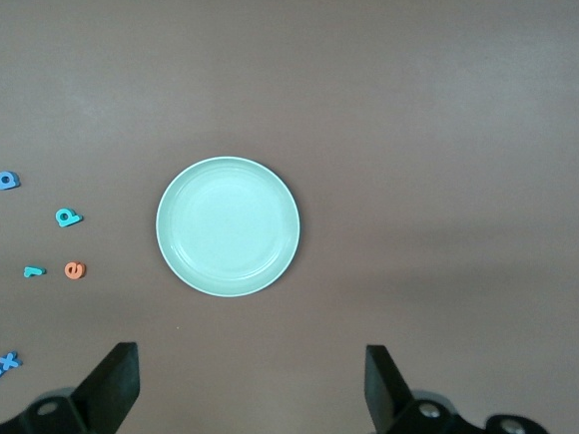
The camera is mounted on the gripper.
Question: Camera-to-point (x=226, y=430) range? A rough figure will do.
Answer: approx. 613 millimeters

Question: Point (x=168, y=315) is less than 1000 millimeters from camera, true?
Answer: yes

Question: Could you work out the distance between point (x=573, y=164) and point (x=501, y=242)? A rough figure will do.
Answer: approx. 150 millimeters

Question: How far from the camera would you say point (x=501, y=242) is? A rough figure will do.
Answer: approx. 574 millimeters

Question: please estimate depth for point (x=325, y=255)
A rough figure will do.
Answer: approx. 571 millimeters

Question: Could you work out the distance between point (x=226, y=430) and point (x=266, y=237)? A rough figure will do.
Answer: approx. 322 millimeters

